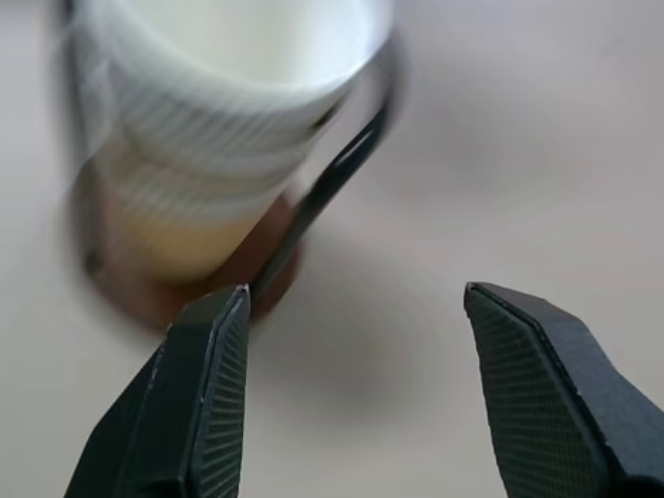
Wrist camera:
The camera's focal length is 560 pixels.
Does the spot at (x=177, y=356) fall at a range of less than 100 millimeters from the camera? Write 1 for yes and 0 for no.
1

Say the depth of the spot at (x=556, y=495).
2.8 inches

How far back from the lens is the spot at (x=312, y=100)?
5.3 inches

